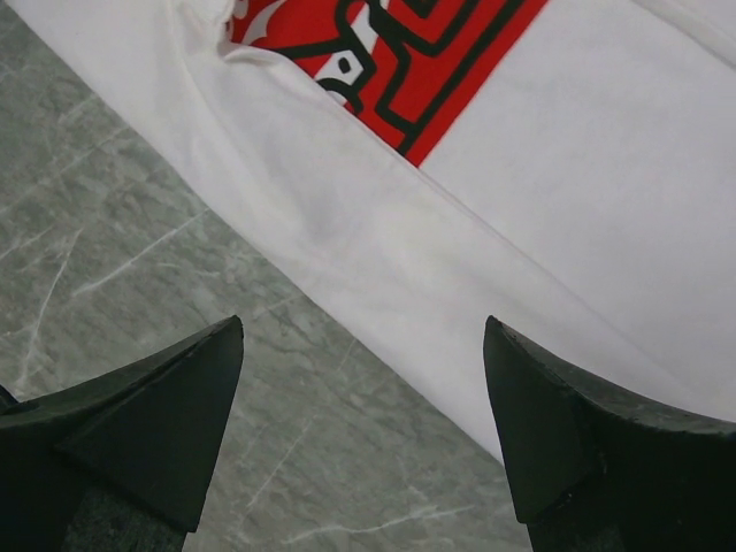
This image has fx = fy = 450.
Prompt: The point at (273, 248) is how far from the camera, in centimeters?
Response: 27.5 cm

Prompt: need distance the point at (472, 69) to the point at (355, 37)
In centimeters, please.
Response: 6.7 cm

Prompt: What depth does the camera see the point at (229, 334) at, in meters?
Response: 0.135 m

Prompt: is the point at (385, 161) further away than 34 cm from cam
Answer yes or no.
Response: no

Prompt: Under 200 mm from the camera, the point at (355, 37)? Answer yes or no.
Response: no

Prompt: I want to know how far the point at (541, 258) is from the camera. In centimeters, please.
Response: 24.2 cm

